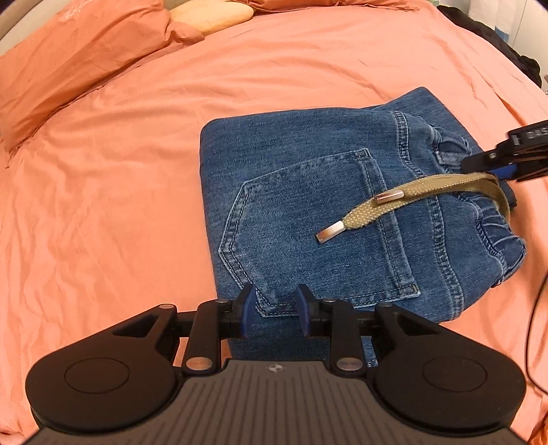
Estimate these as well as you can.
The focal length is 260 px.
depth from camera for the salmon-pink bedsheet located at (120,178)
Give it in cm. Reply in plain English.
It's 29.2 cm away.

depth from camera for the surface at (139,393)
Give it in cm. Reply in plain English.
It's 4.4 cm away.

depth from camera for the surface at (201,259)
Give it in cm. Reply in plain English.
It's 22.7 cm away.

depth from camera for the surface at (199,280)
Give it in cm. Reply in plain English.
It's 21.8 cm away.

depth from camera for the surface at (204,237)
Give it in cm. Reply in plain English.
It's 23.7 cm away.

depth from camera for the surface at (181,165)
Give it in cm. Reply in plain English.
It's 28.5 cm away.

